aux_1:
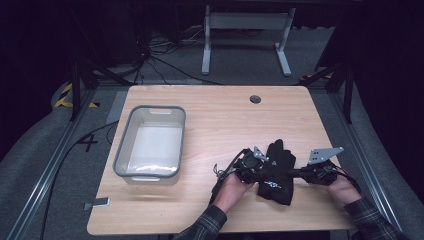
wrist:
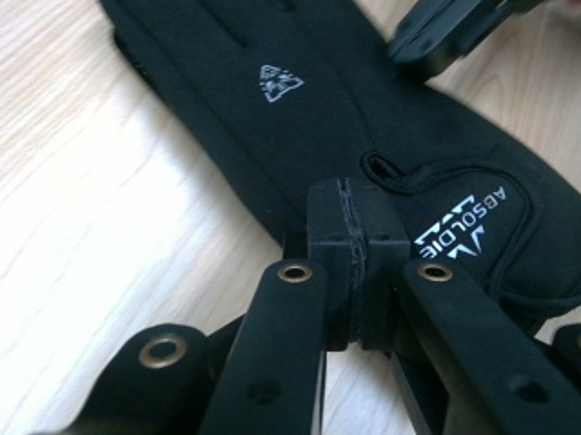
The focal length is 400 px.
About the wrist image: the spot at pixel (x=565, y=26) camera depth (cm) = 23.5
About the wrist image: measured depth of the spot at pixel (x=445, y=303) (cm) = 6.6
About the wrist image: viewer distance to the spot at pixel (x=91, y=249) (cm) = 13.5
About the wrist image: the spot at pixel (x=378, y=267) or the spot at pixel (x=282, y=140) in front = spot at pixel (x=378, y=267)
